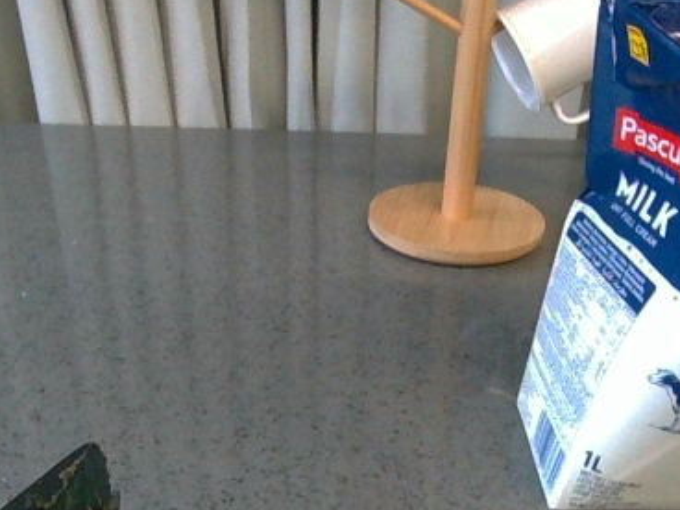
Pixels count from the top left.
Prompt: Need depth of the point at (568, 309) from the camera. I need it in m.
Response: 0.299 m

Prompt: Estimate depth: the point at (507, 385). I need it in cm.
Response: 37.2 cm

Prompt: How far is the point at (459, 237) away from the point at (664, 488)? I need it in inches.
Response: 10.0 in

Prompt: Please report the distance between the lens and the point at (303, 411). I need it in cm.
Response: 34.8 cm

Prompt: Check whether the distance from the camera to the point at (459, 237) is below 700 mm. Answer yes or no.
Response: Yes

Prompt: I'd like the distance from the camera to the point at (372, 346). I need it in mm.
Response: 402 mm

